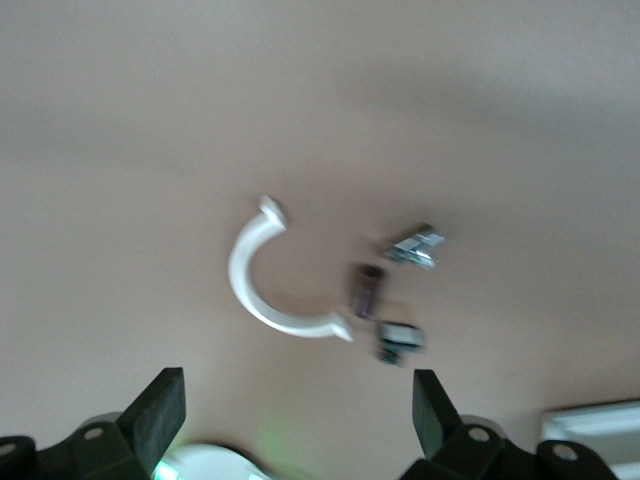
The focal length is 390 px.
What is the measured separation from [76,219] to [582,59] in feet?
1.774

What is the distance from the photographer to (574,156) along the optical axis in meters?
0.394

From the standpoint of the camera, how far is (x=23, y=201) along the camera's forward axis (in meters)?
0.423

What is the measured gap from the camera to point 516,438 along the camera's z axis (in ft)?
2.014

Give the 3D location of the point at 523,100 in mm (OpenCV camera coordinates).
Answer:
(192, -138, 369)

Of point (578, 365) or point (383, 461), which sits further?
point (383, 461)

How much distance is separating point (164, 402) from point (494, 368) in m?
0.516

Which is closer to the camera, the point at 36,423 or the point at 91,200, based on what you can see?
the point at 91,200

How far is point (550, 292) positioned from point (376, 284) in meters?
0.222

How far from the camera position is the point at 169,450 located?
0.632 m

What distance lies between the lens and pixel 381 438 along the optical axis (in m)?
0.616

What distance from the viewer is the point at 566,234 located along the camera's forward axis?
43.8cm

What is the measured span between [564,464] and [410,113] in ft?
1.107

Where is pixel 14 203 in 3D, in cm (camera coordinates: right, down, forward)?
(-34.1, -4.5, 42.5)

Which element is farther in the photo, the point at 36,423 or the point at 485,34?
the point at 36,423

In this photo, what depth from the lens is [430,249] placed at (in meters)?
0.448

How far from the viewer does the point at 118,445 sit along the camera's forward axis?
10.6cm

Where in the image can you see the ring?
(243,279)
